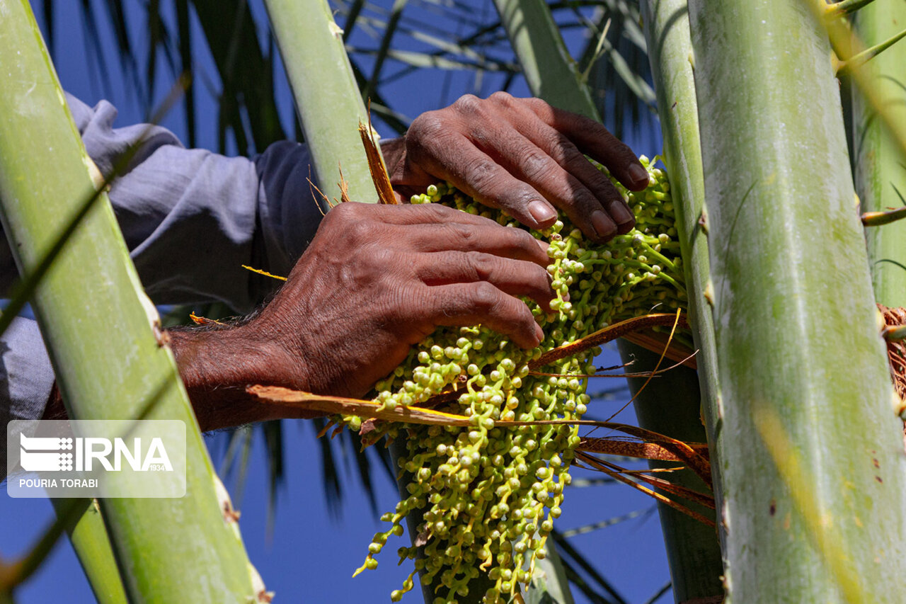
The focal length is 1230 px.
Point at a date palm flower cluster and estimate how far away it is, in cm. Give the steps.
Location: (515, 403)
Endpoints: (396, 600), (650, 164)
Size in the image = sqrt((650 - 396)**2 + (600 - 164)**2) = 505 px
True size ~ 30.0 cm
Depth = focal length * true size / size in the image = 1230 * 30.0 / 505 = 73.1 cm
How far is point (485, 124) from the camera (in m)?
0.846
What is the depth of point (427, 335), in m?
0.748
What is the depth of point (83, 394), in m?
0.543
